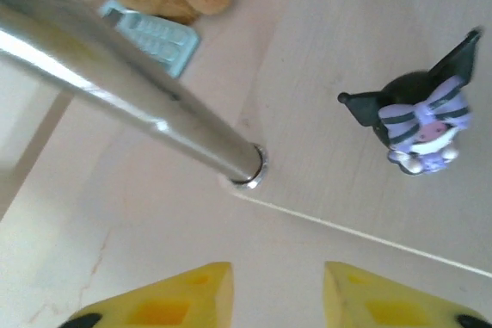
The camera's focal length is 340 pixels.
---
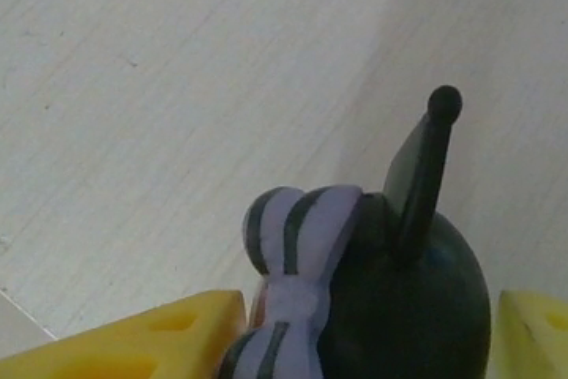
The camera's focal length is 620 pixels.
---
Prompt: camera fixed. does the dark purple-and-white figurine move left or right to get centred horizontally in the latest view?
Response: Left.

